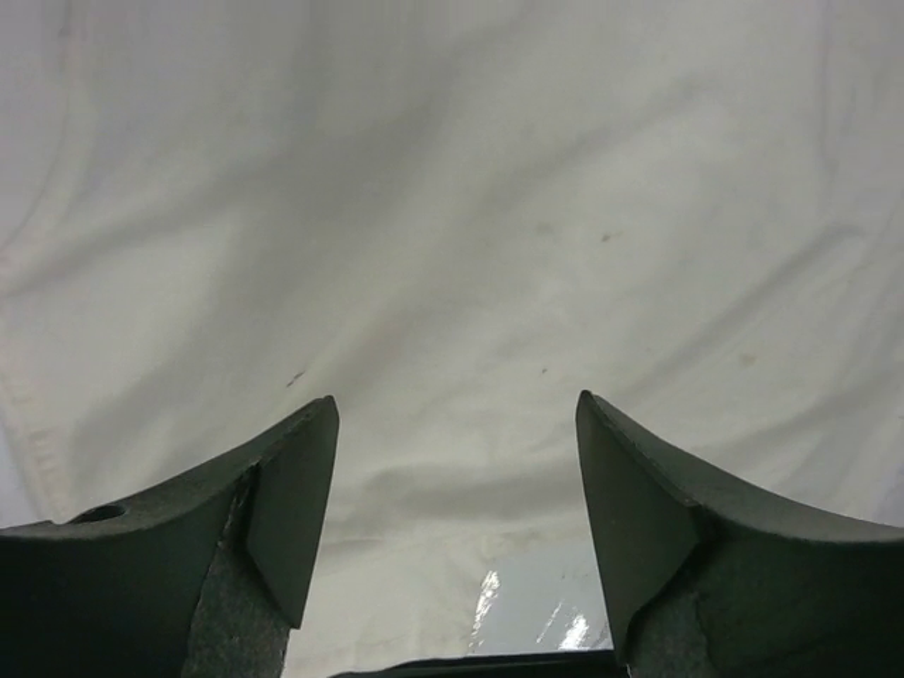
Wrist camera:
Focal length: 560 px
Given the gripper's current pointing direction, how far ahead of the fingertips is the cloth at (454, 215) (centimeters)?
11.6
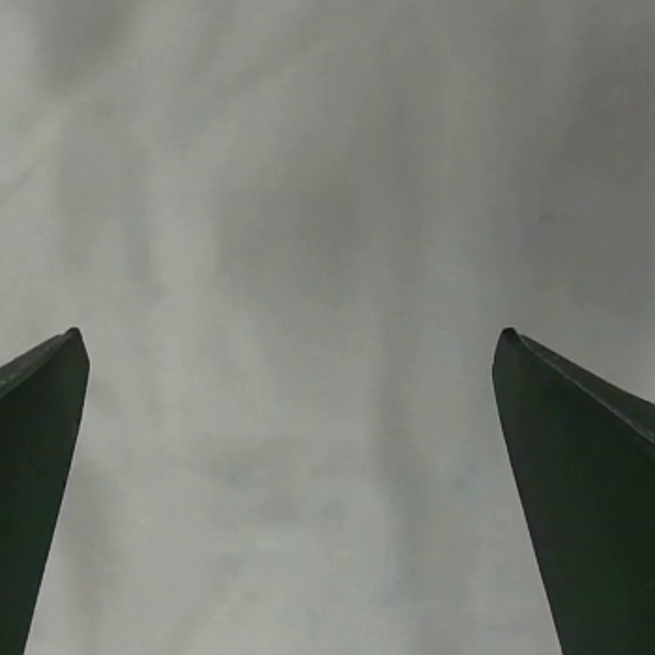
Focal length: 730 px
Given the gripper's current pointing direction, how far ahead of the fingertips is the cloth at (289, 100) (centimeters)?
6.3
